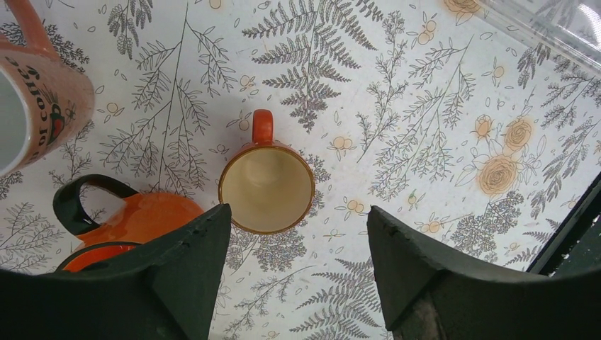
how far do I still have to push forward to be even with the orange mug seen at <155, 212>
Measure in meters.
0.030
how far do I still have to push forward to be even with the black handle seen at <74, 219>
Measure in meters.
0.008
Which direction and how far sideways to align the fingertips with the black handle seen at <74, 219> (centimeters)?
left 12.7
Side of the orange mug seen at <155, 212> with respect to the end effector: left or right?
left
